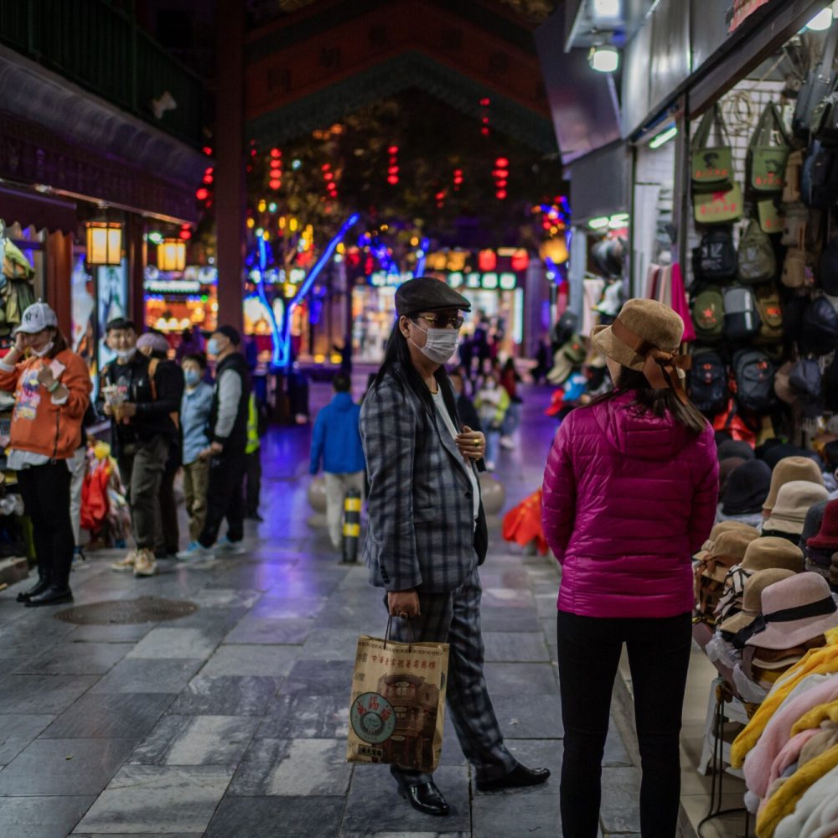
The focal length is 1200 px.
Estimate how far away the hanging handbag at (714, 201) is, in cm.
787.1
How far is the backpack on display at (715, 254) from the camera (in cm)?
785.9
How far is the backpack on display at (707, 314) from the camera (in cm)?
786.7
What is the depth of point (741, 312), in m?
7.75
